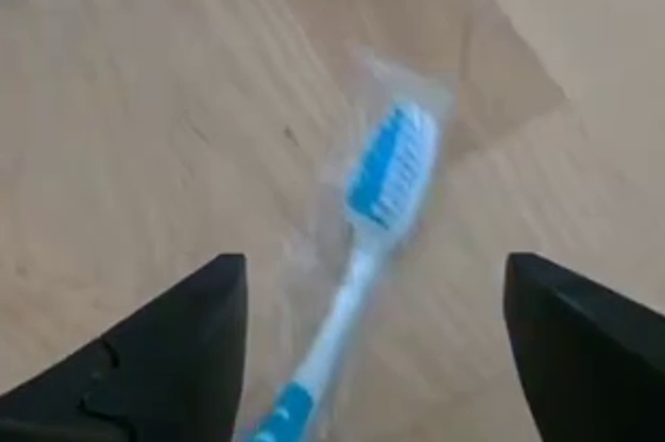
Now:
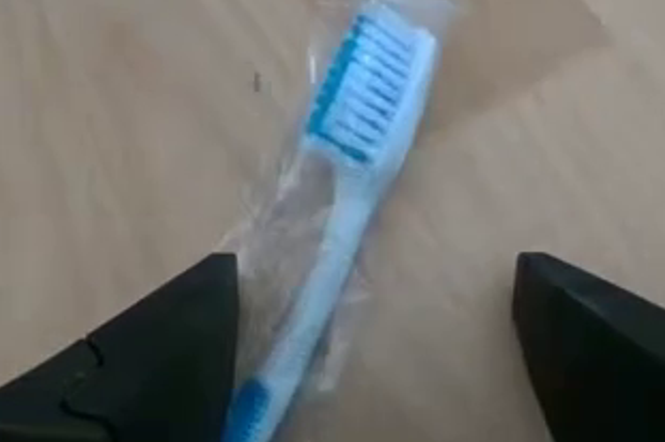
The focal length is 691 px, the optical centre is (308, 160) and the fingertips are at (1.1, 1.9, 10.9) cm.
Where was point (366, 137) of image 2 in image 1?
[390, 210]
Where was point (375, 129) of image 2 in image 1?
[396, 203]
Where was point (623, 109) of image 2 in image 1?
[570, 159]
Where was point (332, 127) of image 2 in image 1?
[367, 204]
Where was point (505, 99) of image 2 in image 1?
[482, 150]
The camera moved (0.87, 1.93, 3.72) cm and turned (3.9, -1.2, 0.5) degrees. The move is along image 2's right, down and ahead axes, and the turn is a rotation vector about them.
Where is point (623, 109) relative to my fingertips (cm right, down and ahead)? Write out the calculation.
Same point in image 1: (570, 159)
Lens distortion: small
Corrected for the turn = (570, 159) rotated by (-3.9, 1.2, -0.5) degrees = (587, 204)
Shift in y = 204 - 109 = 95 px
Pixels from centre = 204 - 160 = 44 px
Depth = (focal length * move down - pixels from centre * move ahead) / shift = (691 * 1.93 - 44 * 3.72) / 95 = (1333.63 - 163.68) / 95 = 1169.95 / 95 = 12.3 cm
Right of the camera = (x - centre x) * depth / focal length = (623 - 308) * 12.3 / 691 = 5.6 cm
Down from the camera = (y - centre y) * depth / focal length = (109 - 160) * 12.3 / 691 = -0.9 cm
From the fingertips = (right, down, depth) - fingertips = (5.6, -0.9, 12.3) - (1.1, 1.9, 10.9) = (4.5, -2.8, 1.4) cm
Between the fingers? no
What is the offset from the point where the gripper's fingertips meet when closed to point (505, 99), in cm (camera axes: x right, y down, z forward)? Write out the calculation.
Same point in image 1: (482, 150)
Lens distortion: small
Corrected for the turn = (482, 150) rotated by (-3.9, 1.2, -0.5) degrees = (498, 196)
Shift in y = 196 - 99 = 97 px
Pixels from centre = 196 - 160 = 36 px
Depth = (focal length * move down - pixels from centre * move ahead) / shift = (691 * 1.93 - 36 * 3.72) / 97 = (1333.63 - 133.92) / 97 = 1199.71 / 97 = 12.4 cm
Right of the camera = (x - centre x) * depth / focal length = (505 - 308) * 12.4 / 691 = 3.5 cm
Down from the camera = (y - centre y) * depth / focal length = (99 - 160) * 12.4 / 691 = -1.1 cm
From the fingertips = (right, down, depth) - fingertips = (3.5, -1.1, 12.4) - (1.1, 1.9, 10.9) = (2.4, -3.0, 1.5) cm
Between the fingers? no
